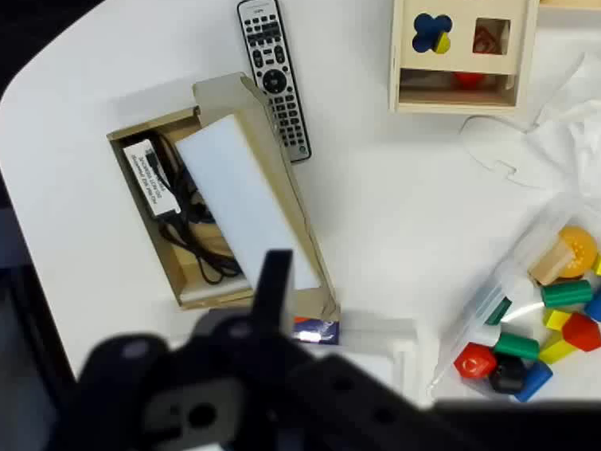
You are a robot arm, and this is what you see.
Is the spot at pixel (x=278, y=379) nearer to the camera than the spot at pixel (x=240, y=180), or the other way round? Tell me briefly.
the spot at pixel (x=278, y=379)

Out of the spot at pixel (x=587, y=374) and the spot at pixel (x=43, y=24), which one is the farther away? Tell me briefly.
The spot at pixel (x=43, y=24) lies farther out.

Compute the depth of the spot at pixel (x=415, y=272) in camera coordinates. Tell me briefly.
About 843 mm from the camera.

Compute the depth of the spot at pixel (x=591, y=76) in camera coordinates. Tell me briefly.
701 mm.

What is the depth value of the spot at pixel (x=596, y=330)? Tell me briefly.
Depth: 792 mm.

